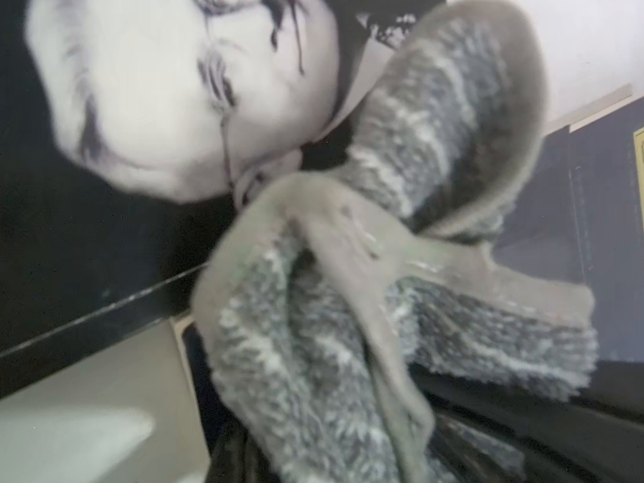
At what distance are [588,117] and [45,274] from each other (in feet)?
0.78

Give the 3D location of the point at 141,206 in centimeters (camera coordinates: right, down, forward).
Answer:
(-3.8, -0.7, 7.7)

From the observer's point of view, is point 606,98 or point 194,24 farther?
point 606,98

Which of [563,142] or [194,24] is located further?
[563,142]

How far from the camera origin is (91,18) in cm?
6.8

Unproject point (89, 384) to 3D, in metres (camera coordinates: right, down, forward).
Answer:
(-0.049, 0.028, 0.077)

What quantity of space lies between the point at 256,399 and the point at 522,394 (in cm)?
6.5

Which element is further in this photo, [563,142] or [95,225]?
[563,142]

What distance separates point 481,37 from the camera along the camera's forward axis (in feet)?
0.27

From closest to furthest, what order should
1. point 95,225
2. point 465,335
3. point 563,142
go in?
1. point 95,225
2. point 465,335
3. point 563,142

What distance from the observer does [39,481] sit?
73 millimetres

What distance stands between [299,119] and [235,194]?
2.6cm

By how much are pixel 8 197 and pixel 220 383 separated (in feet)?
0.17

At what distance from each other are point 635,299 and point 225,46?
0.27 meters

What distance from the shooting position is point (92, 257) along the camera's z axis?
7.2 cm

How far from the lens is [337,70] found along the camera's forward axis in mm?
110

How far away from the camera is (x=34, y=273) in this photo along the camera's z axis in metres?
0.07

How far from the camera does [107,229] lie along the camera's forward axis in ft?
0.24

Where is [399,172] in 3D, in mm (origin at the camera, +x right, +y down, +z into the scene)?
(15, -14, 85)

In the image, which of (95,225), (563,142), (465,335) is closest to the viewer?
(95,225)

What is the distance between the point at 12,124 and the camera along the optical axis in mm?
61

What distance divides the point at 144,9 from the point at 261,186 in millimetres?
44

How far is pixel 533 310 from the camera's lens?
97 millimetres
